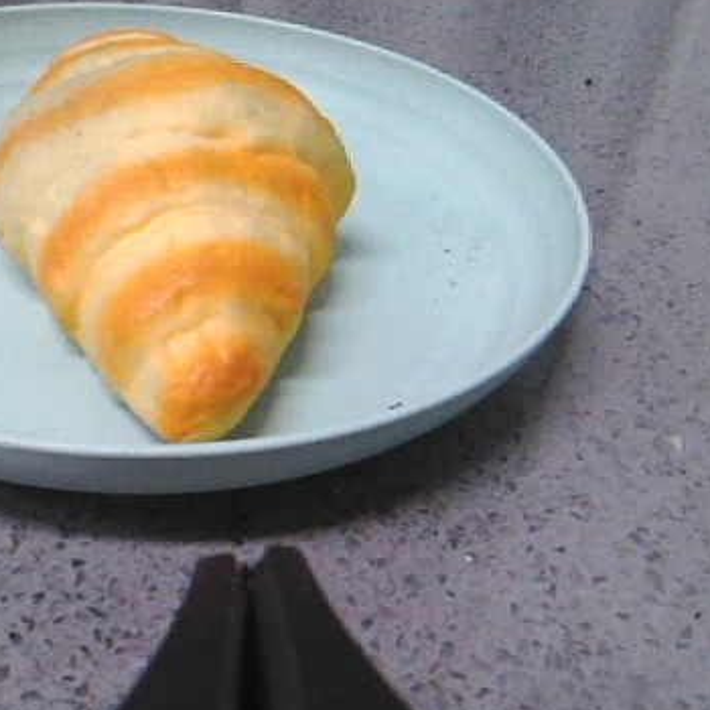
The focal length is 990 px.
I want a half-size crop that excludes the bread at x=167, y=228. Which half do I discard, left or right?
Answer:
left
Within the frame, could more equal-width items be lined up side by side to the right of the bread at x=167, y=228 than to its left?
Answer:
yes
